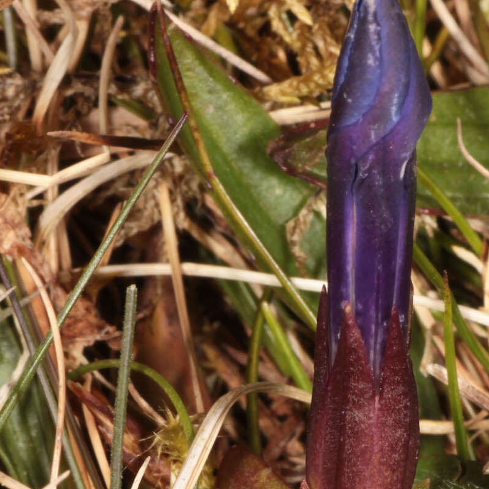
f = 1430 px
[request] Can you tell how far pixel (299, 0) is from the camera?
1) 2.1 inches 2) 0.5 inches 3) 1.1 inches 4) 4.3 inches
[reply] 4)
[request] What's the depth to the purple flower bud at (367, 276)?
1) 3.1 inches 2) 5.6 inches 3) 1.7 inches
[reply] 1)
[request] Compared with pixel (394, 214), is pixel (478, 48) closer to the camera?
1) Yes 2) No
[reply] 2)
